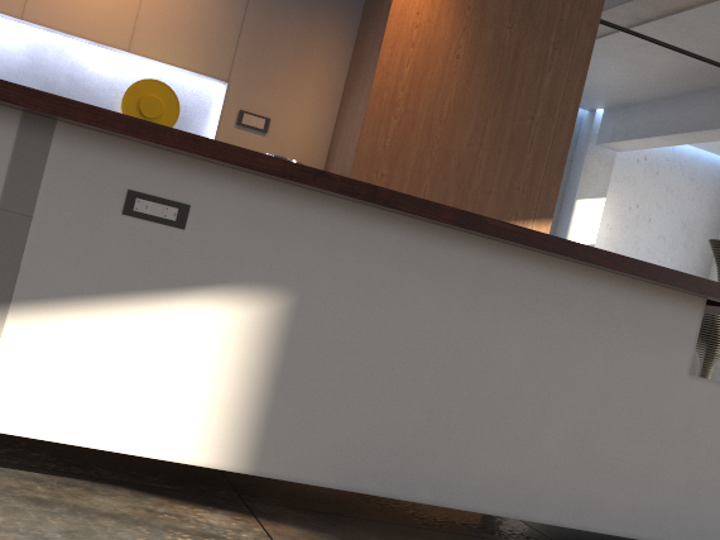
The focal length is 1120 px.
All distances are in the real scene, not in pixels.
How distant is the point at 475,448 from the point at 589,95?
1207 cm

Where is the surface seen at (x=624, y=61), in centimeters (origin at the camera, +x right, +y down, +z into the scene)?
(301, -238, 1258)

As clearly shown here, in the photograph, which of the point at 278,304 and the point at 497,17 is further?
the point at 497,17

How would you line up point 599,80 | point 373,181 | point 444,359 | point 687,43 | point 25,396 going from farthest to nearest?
1. point 599,80
2. point 687,43
3. point 373,181
4. point 444,359
5. point 25,396

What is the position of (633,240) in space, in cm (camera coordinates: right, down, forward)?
(401, -43, 1614)

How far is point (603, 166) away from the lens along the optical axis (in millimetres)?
15538

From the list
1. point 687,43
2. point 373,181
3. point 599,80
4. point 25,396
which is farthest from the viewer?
point 599,80

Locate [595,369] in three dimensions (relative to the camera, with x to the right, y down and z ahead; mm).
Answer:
(729, 309, 3409)

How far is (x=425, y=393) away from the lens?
3.26 meters

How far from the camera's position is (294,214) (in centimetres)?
314

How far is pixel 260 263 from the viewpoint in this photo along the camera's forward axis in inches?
123

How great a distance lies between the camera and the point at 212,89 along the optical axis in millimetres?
5951

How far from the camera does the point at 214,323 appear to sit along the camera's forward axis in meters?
3.09

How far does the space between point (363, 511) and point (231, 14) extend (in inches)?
120

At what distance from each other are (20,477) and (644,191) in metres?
14.2

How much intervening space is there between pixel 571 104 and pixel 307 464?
3.08 metres

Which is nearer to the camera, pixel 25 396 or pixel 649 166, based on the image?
pixel 25 396

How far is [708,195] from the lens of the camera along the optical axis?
16.4 meters

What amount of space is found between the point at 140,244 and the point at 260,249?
0.31 m

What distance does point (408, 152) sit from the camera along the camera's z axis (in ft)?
17.8

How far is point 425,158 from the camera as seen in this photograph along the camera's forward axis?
544 cm

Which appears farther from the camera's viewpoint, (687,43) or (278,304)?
(687,43)

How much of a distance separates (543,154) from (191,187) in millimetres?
2911
